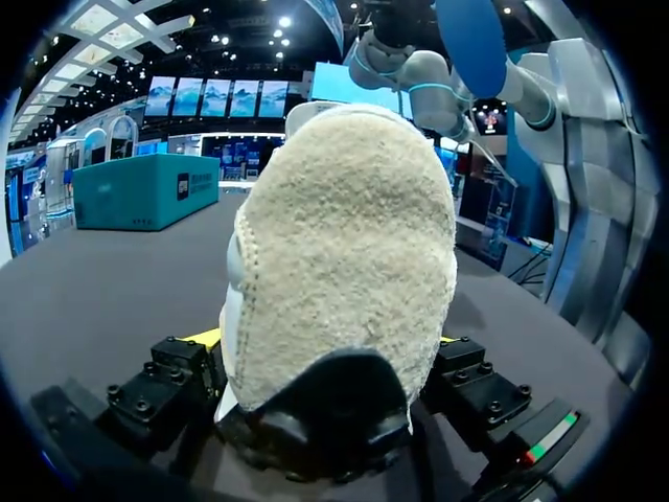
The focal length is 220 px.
I'd like the distance from the camera to point (235, 112). In feet, please. Number only.
14.2
Tell me: point (358, 100) or point (378, 82), which is nearer the camera?
point (378, 82)
Which is closer to the camera if you compare point (483, 271) and point (207, 109)?
point (483, 271)
At what distance from the camera does point (247, 83) appear in feet? Number only.
13.4
Check whether the distance from the camera to point (213, 355) is below 0.5ft. Return a boolean.
true
Between point (483, 271) and point (378, 82), how far is it in feet? Number only.
1.4
